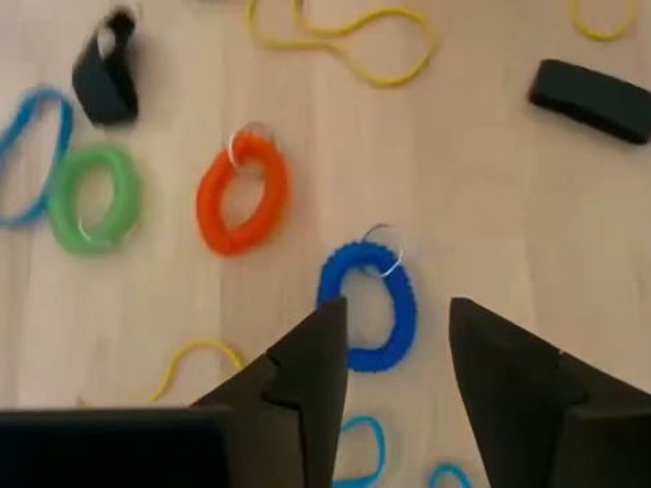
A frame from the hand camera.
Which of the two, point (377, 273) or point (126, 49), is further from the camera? point (126, 49)
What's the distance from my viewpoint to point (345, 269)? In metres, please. about 0.199 meters
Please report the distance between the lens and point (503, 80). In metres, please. about 0.208 meters
